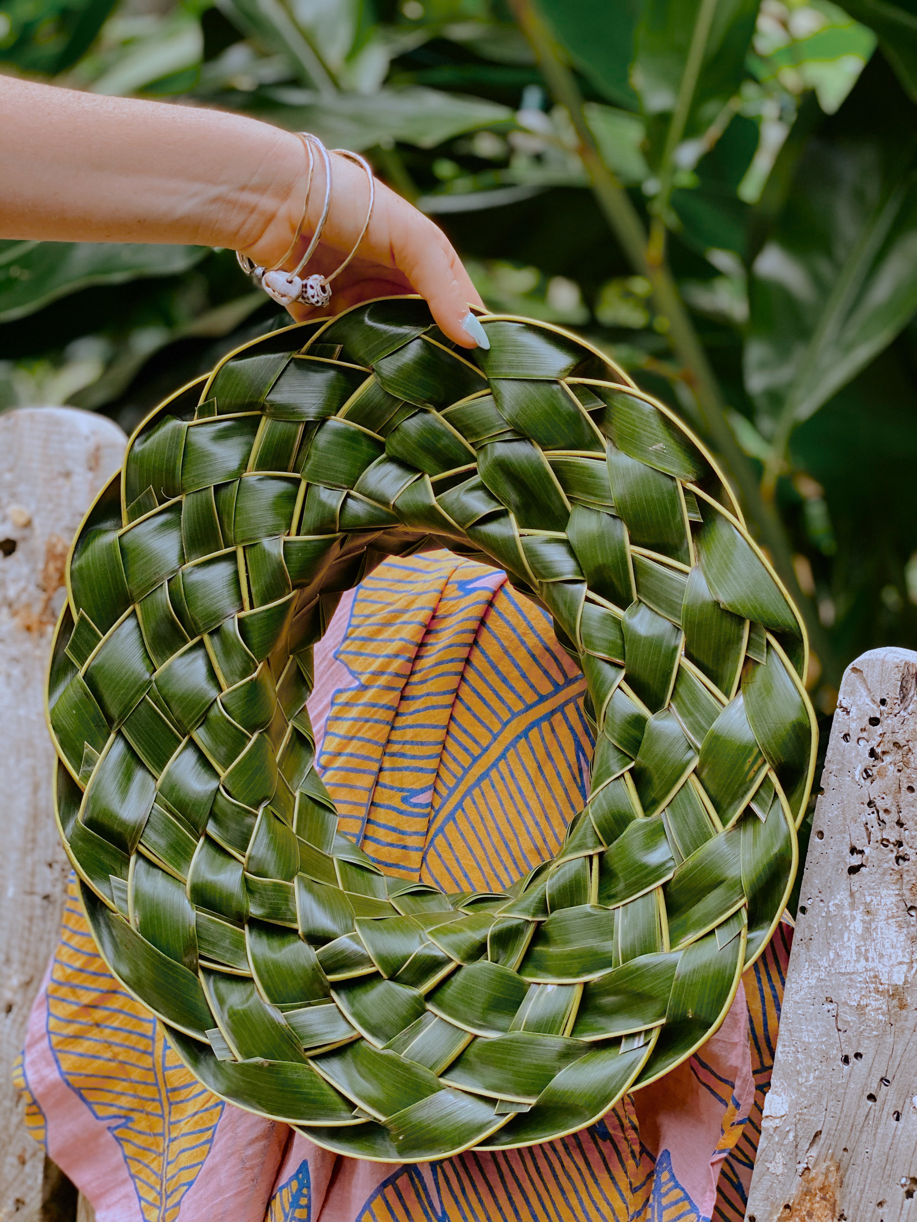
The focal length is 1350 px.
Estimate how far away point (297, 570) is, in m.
0.607
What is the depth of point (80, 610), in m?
0.631
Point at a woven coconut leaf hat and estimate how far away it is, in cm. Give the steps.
Pixel: (256, 799)
Endpoints: (366, 304), (482, 1148)
Size in the image = sqrt((482 - 366)^2 + (1148 - 304)^2) = 852 px
Real size: about 36.0 cm
Depth = focal length * real size / size in the image = 1350 * 36.0 / 852 = 57.0 cm
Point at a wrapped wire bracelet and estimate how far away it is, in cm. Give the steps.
Pixel: (316, 281)
Endpoints: (284, 304), (346, 149)
Size in the image = sqrt((346 - 284)^2 + (304 - 149)^2) = 167 px
Real size: about 7.5 cm
Depth = focal length * real size / size in the image = 1350 * 7.5 / 167 = 60.6 cm
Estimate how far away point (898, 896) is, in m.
0.578
